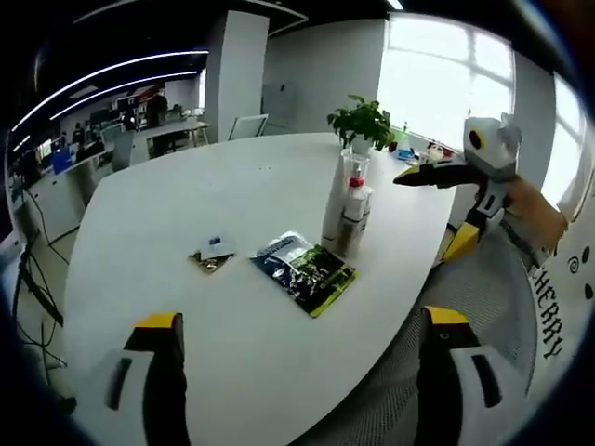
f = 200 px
Q: Less than 900 mm between the lens and the surface at (171, 124)?
A) No
B) Yes
A: A
Q: What is the true 3D distance from the surface at (174, 100) to the surface at (340, 324)?
A) 6142 mm
B) 10358 mm
A: A
Q: Determine whether the surface at (177, 292) is positioned at a distance of less than 410 mm from the camera.
A) No
B) Yes
A: B
Q: distance camera the surface at (223, 353)
A) 308 mm
B) 511 mm
C) 185 mm
D) 112 mm
A: C
Q: What's the distance between the surface at (253, 70) and the surface at (177, 292)?
A) 5123 mm
B) 1940 mm
C) 1194 mm
D) 3152 mm
A: D
Q: Let me know the depth of the surface at (174, 100).
A) 3789 mm
B) 5693 mm
C) 8555 mm
D) 2521 mm
A: A
